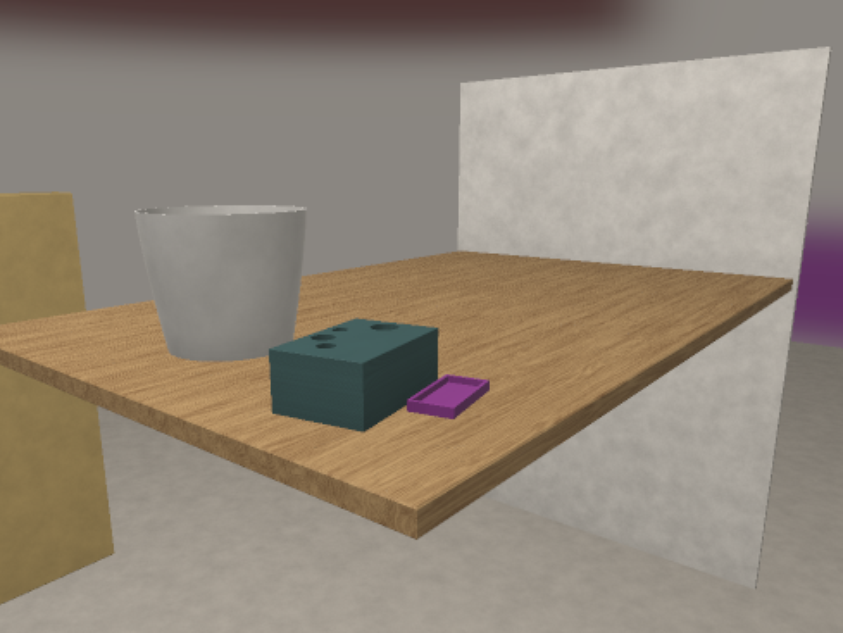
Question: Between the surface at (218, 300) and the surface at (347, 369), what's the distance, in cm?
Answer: 31.4

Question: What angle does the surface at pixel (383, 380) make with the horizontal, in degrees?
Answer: 90

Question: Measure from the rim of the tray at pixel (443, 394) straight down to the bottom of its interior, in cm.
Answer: 0.8

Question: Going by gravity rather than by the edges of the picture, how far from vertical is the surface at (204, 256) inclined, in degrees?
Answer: 7

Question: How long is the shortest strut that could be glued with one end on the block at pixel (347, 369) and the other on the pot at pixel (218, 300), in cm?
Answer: 14.4

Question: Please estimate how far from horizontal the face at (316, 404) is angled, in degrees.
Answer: 90

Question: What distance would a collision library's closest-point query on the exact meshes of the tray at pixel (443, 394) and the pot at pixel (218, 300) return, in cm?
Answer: 27.6

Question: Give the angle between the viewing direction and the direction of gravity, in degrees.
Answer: 78

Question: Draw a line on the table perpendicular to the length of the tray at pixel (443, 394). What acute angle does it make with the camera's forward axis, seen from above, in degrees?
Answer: 65

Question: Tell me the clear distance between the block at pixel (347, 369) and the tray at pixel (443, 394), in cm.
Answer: 0.7

